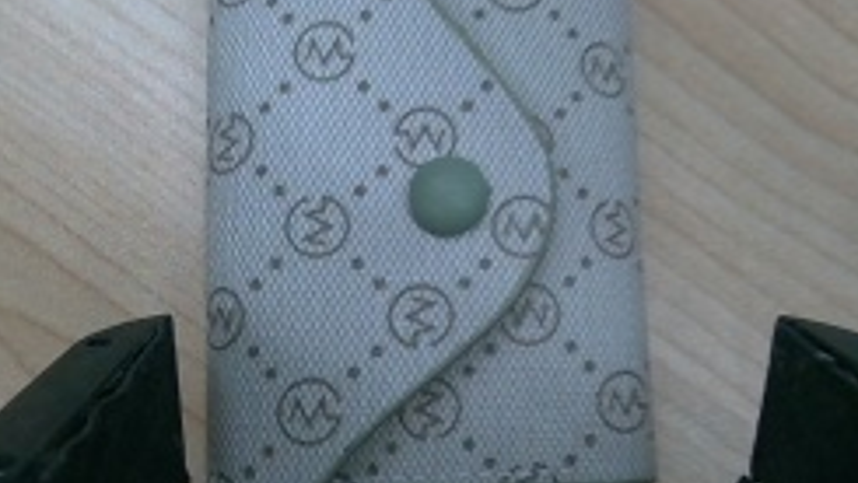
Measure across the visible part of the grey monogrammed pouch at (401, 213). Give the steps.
Actual size ~ 5.8 cm
Endpoints: (208, 213), (635, 213)
Size in the image = 635 - 208 = 427 px
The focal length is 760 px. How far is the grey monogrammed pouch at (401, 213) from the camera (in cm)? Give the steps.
Distance = focal length * actual size / size in the image = 760 * 5.8 / 427 = 10.3 cm
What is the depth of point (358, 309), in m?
0.10
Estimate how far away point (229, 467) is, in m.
0.09
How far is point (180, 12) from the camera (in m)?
0.13
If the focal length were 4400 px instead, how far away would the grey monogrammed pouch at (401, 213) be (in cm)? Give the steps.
Distance = focal length * actual size / size in the image = 4400 * 5.8 / 427 = 59.8 cm
